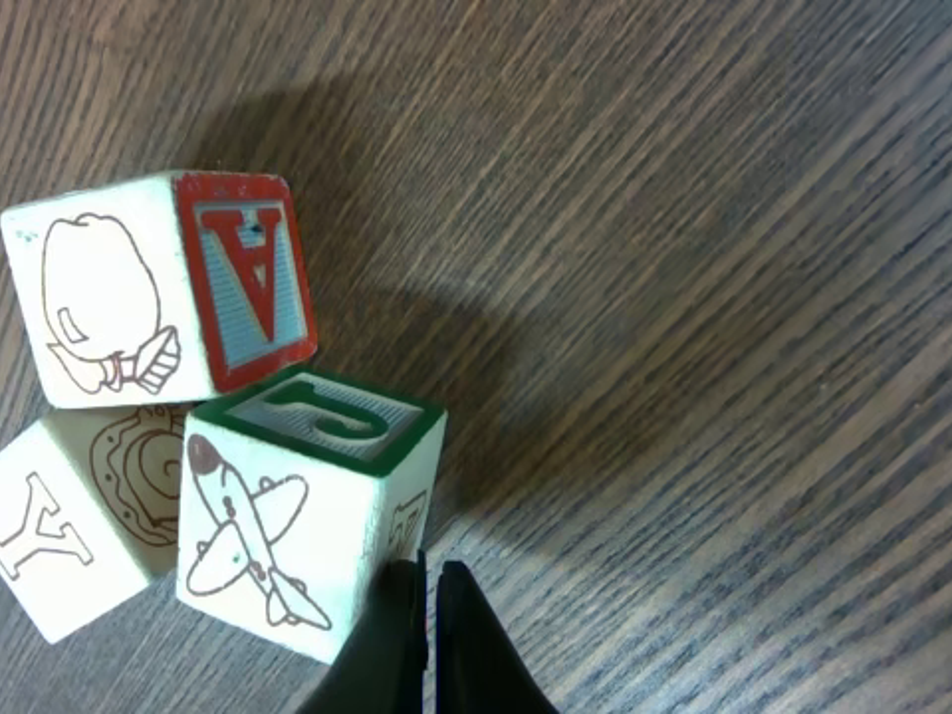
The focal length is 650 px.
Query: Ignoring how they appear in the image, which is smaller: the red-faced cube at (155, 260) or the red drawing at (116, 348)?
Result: The red drawing.
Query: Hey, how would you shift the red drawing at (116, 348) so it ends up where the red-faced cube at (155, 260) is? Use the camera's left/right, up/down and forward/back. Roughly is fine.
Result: Right: 1 centimeter, up: 1 centimeter and back: 0 centimeters.
